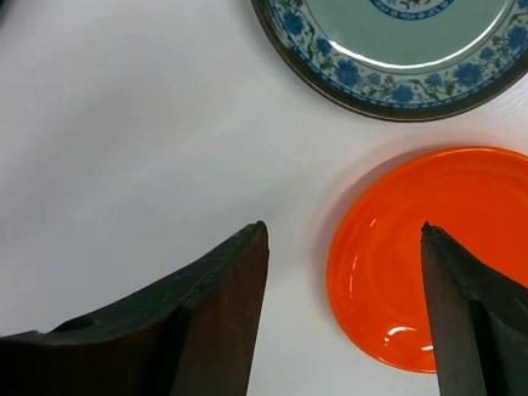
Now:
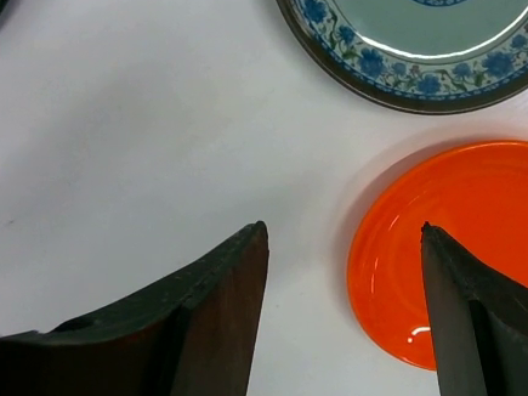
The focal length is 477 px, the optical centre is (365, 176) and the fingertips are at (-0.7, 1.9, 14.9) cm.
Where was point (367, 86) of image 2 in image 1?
[343, 95]
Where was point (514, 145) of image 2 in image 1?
[485, 151]
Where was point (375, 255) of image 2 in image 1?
[354, 257]
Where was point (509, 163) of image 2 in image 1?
[481, 168]
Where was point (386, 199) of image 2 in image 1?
[364, 203]
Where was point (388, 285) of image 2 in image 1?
[366, 286]
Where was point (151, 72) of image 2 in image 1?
[138, 81]
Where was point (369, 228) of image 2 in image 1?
[348, 231]
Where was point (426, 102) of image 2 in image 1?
[400, 110]
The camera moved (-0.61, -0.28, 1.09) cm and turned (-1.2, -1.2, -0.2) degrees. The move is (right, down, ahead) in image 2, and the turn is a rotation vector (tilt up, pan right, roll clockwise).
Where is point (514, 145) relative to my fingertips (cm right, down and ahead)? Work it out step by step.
Match in image 1: (485, 151)
Lens distortion: small
Corrected for the turn = (485, 151) rotated by (1.2, 1.2, 0.2) degrees = (496, 141)
Shift in x = 496 − 514 = -18 px
Pixels from centre = 496 − 365 = 131 px
Depth = (focal length × move right − pixels from centre × move ahead) / shift = (477 × (-0.61) − 131 × 1.09) / (-18) = (-290.97 − 142.79) / (-18) = -433.76 / (-18) = 24.1 cm
Right of the camera = (x − centre x) × depth / focal length = (514 − 365) × 24.1 / 477 = 7.5 cm
Down from the camera = (y − centre y) × depth / focal length = (145 − 176) × 24.1 / 477 = -1.6 cm
From the fingertips = (right, down, depth) − fingertips = (7.5, -1.6, 24.1) − (-0.7, 1.9, 14.9) = (8.2, -3.5, 9.2) cm
Between the fingers? no
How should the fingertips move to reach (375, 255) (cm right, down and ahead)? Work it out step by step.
Match in image 1: (354, 257)
Lens distortion: small
Corrected for the turn = (354, 257) rotated by (1.2, 1.2, 0.2) degrees = (364, 247)
Shift in x = 364 − 375 = -11 px
Pixels from centre = 364 − 365 = -1 px
Depth = (focal length × move right − pixels from centre × move ahead) / shift = (477 × (-0.61) − (-1) × 1.09) / (-11) = (-290.97 − (-1.09)) / (-11) = -289.88 / (-11) = 26.4 cm
Right of the camera = (x − centre x) × depth / focal length = (375 − 365) × 26.4 / 477 = 0.6 cm
Down from the camera = (y − centre y) × depth / focal length = (255 − 176) × 26.4 / 477 = 4.4 cm
From the fingertips = (right, down, depth) − fingertips = (0.6, 4.4, 26.4) − (-0.7, 1.9, 14.9) = (1.3, 2.5, 11.5) cm
Between the fingers? no
